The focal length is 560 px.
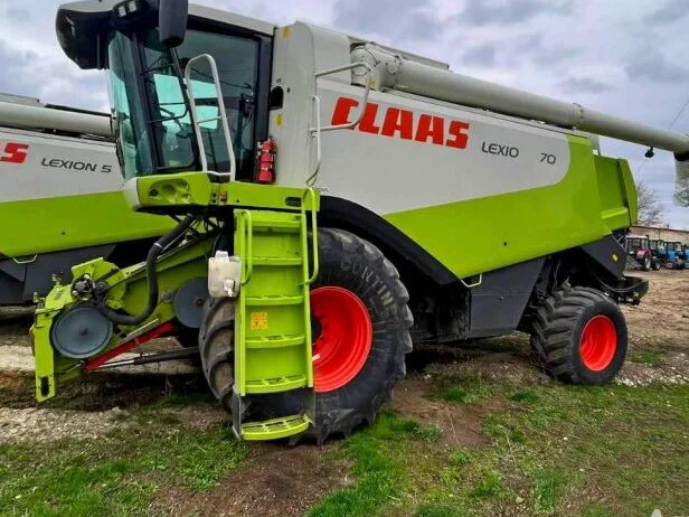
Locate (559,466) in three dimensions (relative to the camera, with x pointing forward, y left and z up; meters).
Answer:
(3.65, -1.41, -1.35)

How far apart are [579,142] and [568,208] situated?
2.46ft

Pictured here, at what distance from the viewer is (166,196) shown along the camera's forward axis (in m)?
3.88

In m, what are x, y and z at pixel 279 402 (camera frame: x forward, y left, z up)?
(3.66, 0.41, -0.91)

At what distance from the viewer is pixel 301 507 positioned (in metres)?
3.06

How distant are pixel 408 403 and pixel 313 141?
90.6 inches

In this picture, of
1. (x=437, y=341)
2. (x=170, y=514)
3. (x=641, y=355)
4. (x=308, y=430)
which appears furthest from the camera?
(x=641, y=355)

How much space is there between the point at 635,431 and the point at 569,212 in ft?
7.74

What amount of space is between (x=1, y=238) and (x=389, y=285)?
6.00m

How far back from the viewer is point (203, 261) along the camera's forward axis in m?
4.42

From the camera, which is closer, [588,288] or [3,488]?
[3,488]

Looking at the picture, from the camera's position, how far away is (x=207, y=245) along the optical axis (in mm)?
4367

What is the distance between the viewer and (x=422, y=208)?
4.71m

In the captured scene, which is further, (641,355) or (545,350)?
(641,355)

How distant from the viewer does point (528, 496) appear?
3251mm

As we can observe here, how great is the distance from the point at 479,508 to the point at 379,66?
332 centimetres

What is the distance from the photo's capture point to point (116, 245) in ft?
27.2

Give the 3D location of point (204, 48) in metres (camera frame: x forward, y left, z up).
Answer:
(4.18, 1.04, 1.57)

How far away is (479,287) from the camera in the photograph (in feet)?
17.2

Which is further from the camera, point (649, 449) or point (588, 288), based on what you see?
point (588, 288)

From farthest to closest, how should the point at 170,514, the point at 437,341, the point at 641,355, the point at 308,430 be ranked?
the point at 641,355
the point at 437,341
the point at 308,430
the point at 170,514

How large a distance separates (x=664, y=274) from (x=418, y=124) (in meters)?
25.4

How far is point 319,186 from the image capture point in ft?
13.9
